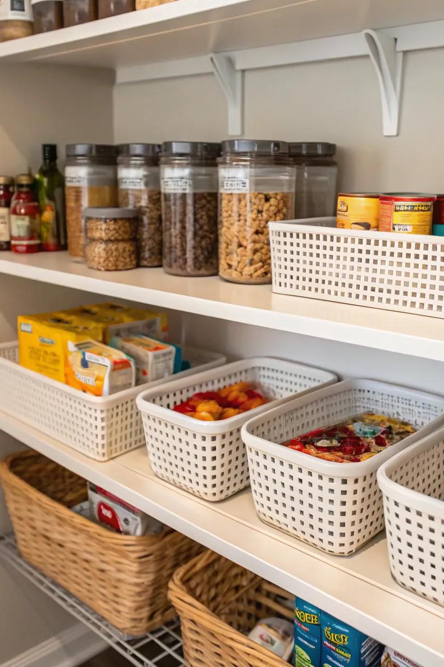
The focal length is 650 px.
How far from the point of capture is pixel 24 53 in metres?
1.43

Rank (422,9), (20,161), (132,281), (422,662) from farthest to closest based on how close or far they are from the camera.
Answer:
(20,161) > (132,281) > (422,9) > (422,662)

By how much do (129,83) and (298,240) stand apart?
3.35 ft

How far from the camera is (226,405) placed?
4.39 feet

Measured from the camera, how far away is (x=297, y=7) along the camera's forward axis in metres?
0.99

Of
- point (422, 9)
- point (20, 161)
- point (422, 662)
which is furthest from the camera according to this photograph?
point (20, 161)

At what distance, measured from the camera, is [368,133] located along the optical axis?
1.27 m

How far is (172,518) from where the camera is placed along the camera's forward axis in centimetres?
116

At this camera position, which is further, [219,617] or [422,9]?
[219,617]

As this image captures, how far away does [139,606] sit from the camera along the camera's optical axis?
139 cm

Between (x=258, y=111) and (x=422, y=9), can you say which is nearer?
(x=422, y=9)

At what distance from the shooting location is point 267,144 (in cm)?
111

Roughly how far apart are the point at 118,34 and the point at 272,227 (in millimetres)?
497

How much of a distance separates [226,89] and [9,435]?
1076 millimetres

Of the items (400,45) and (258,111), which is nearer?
(400,45)

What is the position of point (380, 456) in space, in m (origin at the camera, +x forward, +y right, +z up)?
(0.98, 0.24, -0.18)

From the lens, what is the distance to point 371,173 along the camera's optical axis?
1278 millimetres

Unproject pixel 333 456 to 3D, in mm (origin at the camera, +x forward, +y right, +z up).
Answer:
(1038, 177, -195)

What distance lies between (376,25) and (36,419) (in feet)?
3.62

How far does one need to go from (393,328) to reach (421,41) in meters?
0.58

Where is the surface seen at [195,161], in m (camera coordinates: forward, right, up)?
(1.27, -0.05, 0.34)

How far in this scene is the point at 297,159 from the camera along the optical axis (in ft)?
4.08

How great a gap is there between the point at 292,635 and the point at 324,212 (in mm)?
856
